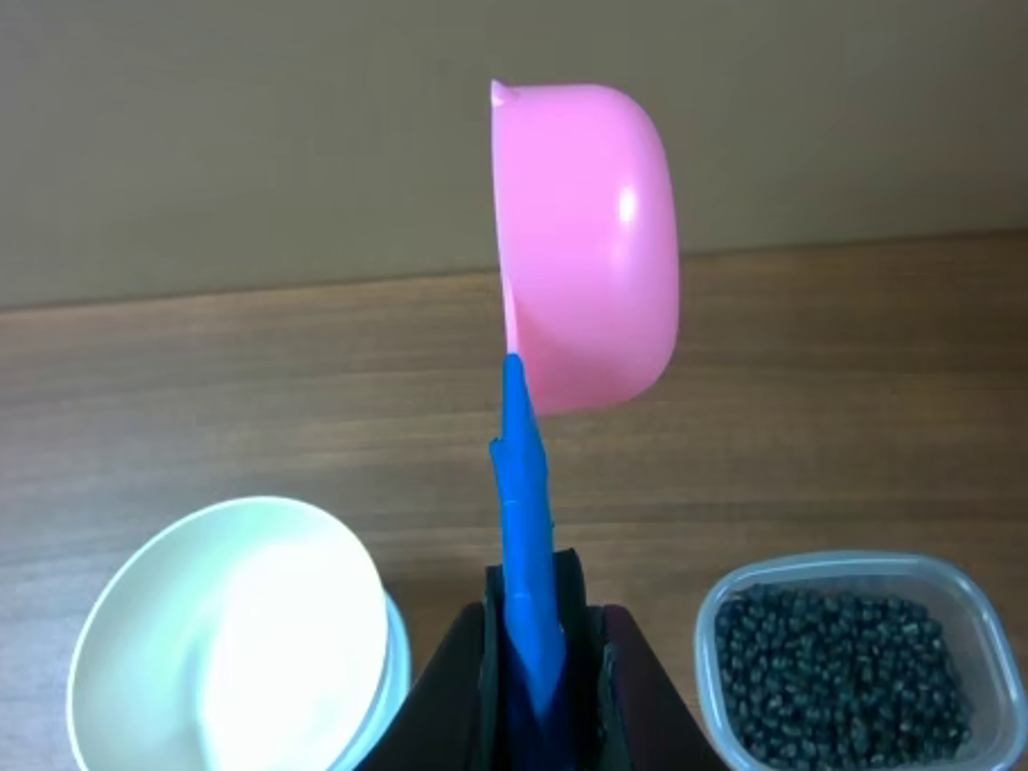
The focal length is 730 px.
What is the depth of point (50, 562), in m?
0.522
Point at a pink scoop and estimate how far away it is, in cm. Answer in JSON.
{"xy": [580, 161], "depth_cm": 11.5}
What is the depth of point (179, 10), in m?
0.429
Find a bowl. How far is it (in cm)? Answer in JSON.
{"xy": [914, 578], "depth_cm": 41.2}
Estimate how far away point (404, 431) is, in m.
0.559
